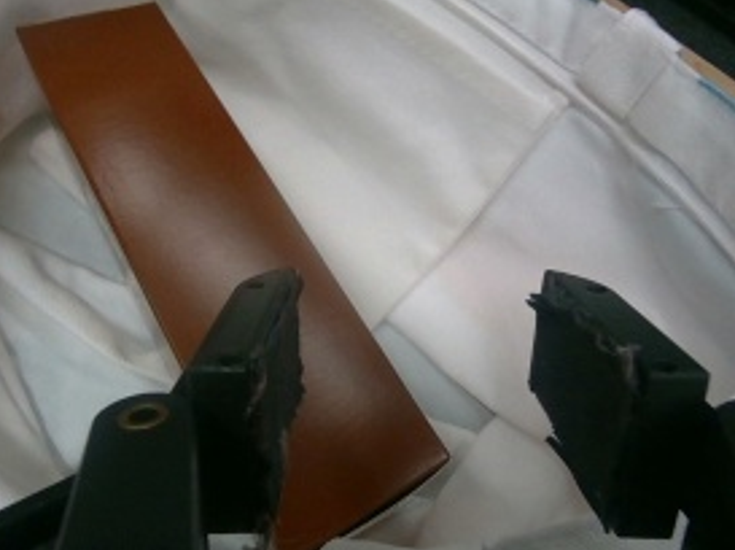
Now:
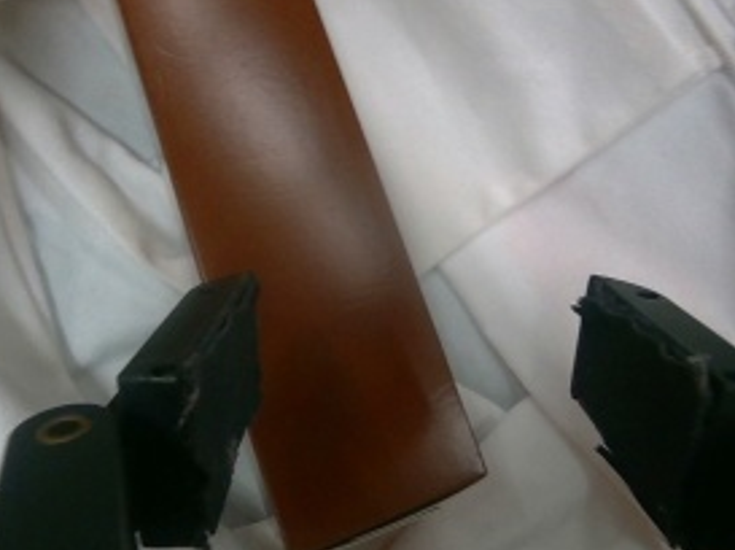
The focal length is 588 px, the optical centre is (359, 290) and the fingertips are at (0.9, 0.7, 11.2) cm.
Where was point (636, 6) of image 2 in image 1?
[490, 72]
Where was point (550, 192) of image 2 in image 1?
[469, 235]
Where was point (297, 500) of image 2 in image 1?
[290, 509]
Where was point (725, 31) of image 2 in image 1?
[562, 75]
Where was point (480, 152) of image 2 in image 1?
[401, 216]
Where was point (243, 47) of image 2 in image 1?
[176, 155]
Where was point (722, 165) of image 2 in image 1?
[598, 178]
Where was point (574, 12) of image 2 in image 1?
[443, 87]
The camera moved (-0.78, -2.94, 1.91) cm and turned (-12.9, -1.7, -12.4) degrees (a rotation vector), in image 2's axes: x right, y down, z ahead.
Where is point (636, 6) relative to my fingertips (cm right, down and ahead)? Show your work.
Same point in image 1: (490, 72)
Lens distortion: small
Corrected for the turn = (490, 72) rotated by (12.9, 1.7, 12.4) degrees = (589, -55)
Shift in y = -55 − 6 = -61 px
Pixels from centre = -55 − 290 = -345 px
Depth = (focal length × move down − pixels from centre × move ahead) ÷ shift = (588 × (-2.94) − (-345) × 1.91) ÷ (-61) = (-1728.72 − (-658.95)) ÷ (-61) = -1069.77 ÷ (-61) = 17.5 cm
Right of the camera = (x − centre x) × depth ÷ focal length = (636 − 359) × 17.5 ÷ 588 = 8.2 cm
Down from the camera = (y − centre y) × depth ÷ focal length = (6 − 290) × 17.5 ÷ 588 = -8.5 cm
Offset = (right, down, depth) − fingertips = (8.2, -8.5, 17.5) − (0.9, 0.7, 11.2) = (7.3, -9.2, 6.3) cm
If I closed now, would that point be between the fingertips? no
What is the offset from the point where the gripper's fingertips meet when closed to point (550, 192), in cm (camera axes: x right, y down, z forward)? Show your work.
Same point in image 1: (469, 235)
Lens distortion: small
Corrected for the turn = (469, 235) rotated by (12.9, 1.7, 12.4) degrees = (517, 125)
Shift in y = 125 − 192 = -67 px
Pixels from centre = 125 − 290 = -165 px
Depth = (focal length × move down − pixels from centre × move ahead) ÷ shift = (588 × (-2.94) − (-165) × 1.91) ÷ (-67) = (-1728.72 − (-315.15)) ÷ (-67) = -1413.57 ÷ (-67) = 21.1 cm
Right of the camera = (x − centre x) × depth ÷ focal length = (550 − 359) × 21.1 ÷ 588 = 6.9 cm
Down from the camera = (y − centre y) × depth ÷ focal length = (192 − 290) × 21.1 ÷ 588 = -3.5 cm
Offset = (right, down, depth) − fingertips = (6.9, -3.5, 21.1) − (0.9, 0.7, 11.2) = (6.0, -4.2, 9.9) cm
If I closed now, would that point be between the fingertips? no
